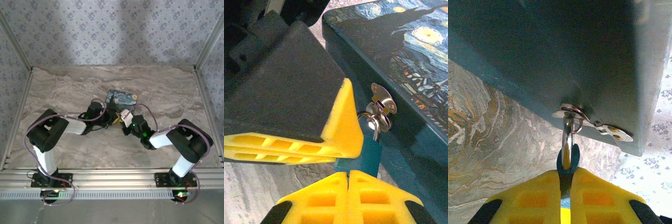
Which way should you move, and how far in each direction, so you point directly at the tiny teal padlock at (366, 156)?
The end effector points straight at the tiny teal padlock at (366, 156) after shifting 0.4 in to the right and 0.2 in up.
Straight-line distance, gripper fingertips to the hasp at (382, 99)?
Distance from the fingertips to the hasp at (382, 99): 1.9 in.
The starry-night box at (429, 61): offset from the fingertips, in the hand frame?
My fingers reach the starry-night box at (429, 61) once I move 2.0 in to the right, 2.1 in up and 1.8 in forward.
How far back from the lens is the tiny teal padlock at (366, 156)?
In this image, the depth of the tiny teal padlock at (366, 156) is roughly 4.1 in.
